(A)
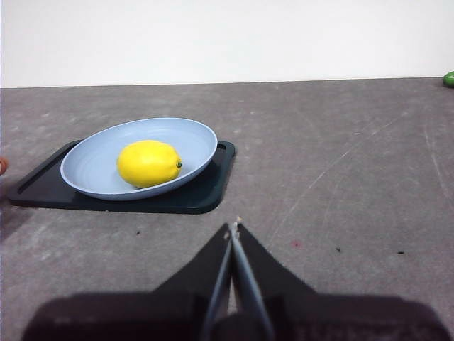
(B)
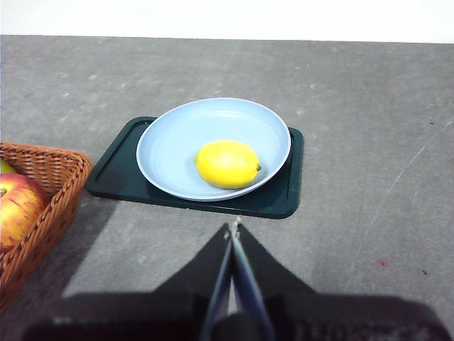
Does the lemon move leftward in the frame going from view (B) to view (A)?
yes
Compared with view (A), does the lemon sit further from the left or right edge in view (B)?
left
